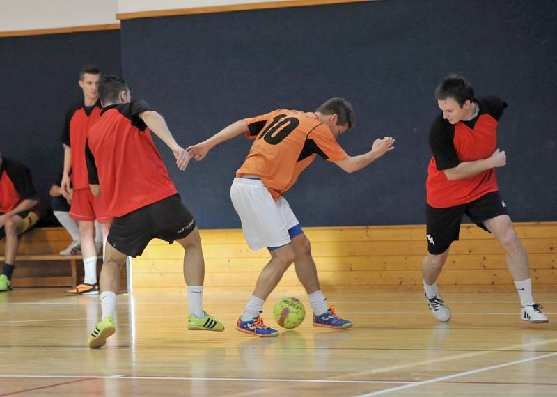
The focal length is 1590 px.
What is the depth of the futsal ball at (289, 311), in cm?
976.2
